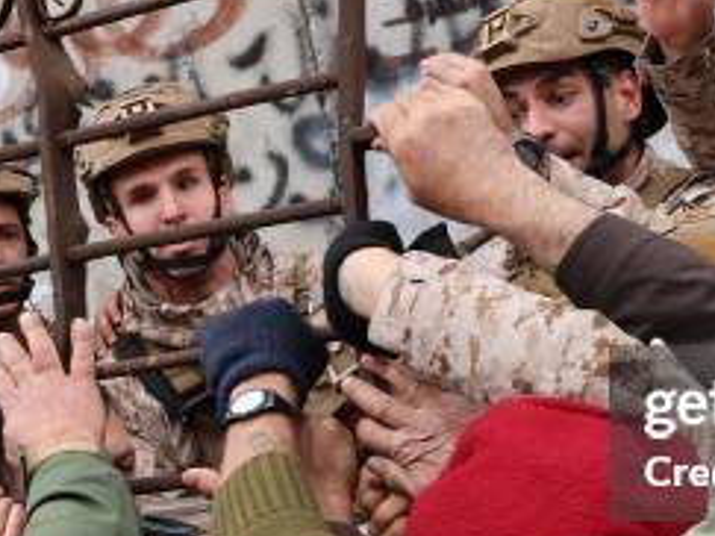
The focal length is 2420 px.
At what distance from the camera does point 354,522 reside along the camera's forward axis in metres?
3.06

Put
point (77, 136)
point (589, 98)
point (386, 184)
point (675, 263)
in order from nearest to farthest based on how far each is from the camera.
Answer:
point (675, 263), point (77, 136), point (589, 98), point (386, 184)

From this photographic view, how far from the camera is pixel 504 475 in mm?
2271

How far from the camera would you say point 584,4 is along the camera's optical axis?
473cm

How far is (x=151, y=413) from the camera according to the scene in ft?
15.0

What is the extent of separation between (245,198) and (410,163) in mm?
4401

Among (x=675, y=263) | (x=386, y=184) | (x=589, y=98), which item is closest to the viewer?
(x=675, y=263)

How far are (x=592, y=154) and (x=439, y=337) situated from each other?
196 cm

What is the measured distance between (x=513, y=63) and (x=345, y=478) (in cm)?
180

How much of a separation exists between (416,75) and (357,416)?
12.4 feet

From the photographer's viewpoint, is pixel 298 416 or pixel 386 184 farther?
pixel 386 184

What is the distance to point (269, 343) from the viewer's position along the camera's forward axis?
2.92 meters

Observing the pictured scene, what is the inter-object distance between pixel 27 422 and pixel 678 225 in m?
0.94

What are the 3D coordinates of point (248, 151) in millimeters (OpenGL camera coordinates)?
(-325, 348, -7259)

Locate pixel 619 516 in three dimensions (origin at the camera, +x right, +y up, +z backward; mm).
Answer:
(239, -227, -2205)

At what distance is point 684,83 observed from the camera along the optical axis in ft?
14.0

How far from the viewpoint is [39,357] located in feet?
10.9

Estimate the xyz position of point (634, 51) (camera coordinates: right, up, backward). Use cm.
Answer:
(54, 43, -475)

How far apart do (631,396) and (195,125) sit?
264 centimetres

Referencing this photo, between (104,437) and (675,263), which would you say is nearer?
(675,263)

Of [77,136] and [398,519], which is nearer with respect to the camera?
[398,519]

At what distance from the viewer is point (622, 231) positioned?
2721 millimetres

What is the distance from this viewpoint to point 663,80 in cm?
426
